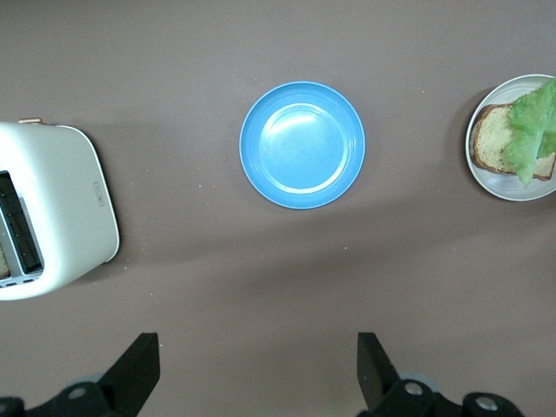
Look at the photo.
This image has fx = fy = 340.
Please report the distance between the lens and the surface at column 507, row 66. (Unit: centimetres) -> I'd say 54.0 cm.
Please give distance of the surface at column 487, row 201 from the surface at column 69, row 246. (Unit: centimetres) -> I'd say 65.2 cm.
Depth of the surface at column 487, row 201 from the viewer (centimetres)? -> Roughly 57.8 cm from the viewpoint.
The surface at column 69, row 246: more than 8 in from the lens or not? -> Yes
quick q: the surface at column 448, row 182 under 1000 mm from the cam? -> Yes
